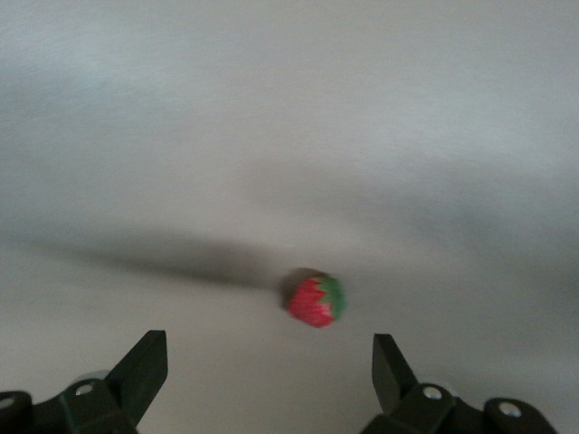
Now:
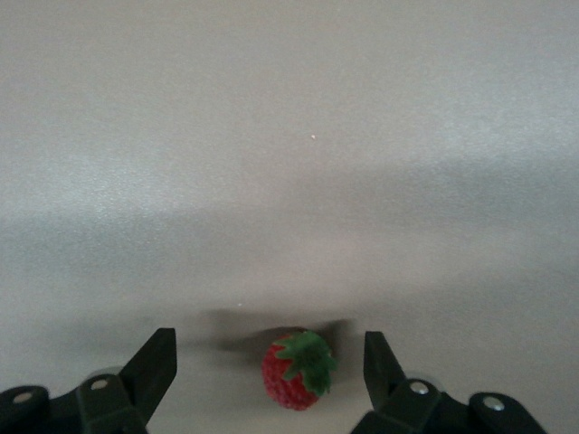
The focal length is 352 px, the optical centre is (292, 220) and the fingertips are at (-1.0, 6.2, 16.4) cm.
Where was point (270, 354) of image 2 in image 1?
[309, 286]
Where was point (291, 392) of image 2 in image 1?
[320, 313]
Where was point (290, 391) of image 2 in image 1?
[319, 312]
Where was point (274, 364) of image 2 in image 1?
[311, 292]
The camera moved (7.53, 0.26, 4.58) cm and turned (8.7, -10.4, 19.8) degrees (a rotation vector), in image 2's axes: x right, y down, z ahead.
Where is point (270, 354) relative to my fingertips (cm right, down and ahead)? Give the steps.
Match in image 1: (309, 286)
Lens distortion: small
Corrected for the turn = (309, 286) rotated by (-8.7, 10.4, -19.8) degrees = (408, 324)
Shift in x = 408 - 270 = 138 px
Pixels from centre = 408 - 292 = 116 px
Depth = (focal length * move right - pixels from centre * move ahead) / shift = (352 * 7.53 - 116 * 4.58) / 138 = (2650.56 - 531.28) / 138 = 2119.28 / 138 = 15.4 cm
Right of the camera = (x - centre x) * depth / focal length = (270 - 292) * 15.4 / 352 = -1.0 cm
Down from the camera = (y - centre y) * depth / focal length = (354 - 220) * 15.4 / 352 = 5.9 cm
From the fingertips = (right, down, depth) - fingertips = (-1.0, 5.9, 15.4) - (-1.0, 6.2, 16.4) = (0.0, -0.3, -1.0) cm
If I closed now, would that point be between the fingertips? yes
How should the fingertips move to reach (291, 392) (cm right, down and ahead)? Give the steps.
Match in image 1: (320, 313)
Lens distortion: small
Corrected for the turn = (320, 313) rotated by (-8.7, 10.4, -19.8) degrees = (431, 349)
Shift in x = 431 - 291 = 140 px
Pixels from centre = 431 - 292 = 139 px
Depth = (focal length * move right - pixels from centre * move ahead) / shift = (352 * 7.53 - 139 * 4.58) / 140 = (2650.56 - 636.62) / 140 = 2013.94 / 140 = 14.4 cm
Right of the camera = (x - centre x) * depth / focal length = (291 - 292) * 14.4 / 352 = 0.0 cm
Down from the camera = (y - centre y) * depth / focal length = (392 - 220) * 14.4 / 352 = 7.0 cm
From the fingertips = (right, down, depth) - fingertips = (0.0, 7.0, 14.4) - (-1.0, 6.2, 16.4) = (1.0, 0.8, -2.0) cm
If I closed now, would that point be between the fingertips? yes
